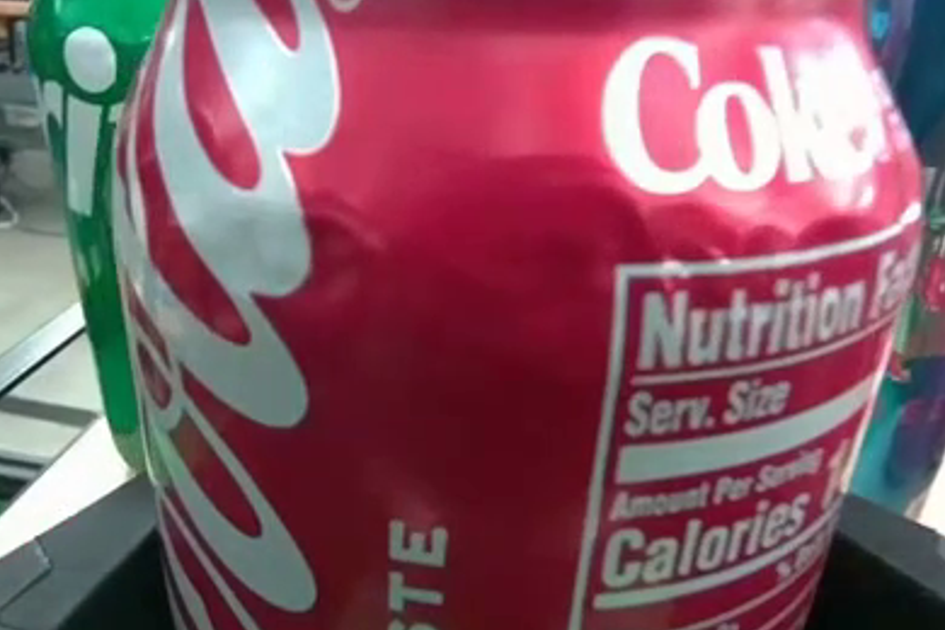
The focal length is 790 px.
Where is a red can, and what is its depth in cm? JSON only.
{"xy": [522, 168], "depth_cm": 4.4}
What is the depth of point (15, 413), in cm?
194.3
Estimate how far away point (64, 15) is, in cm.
13.6
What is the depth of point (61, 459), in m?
0.206
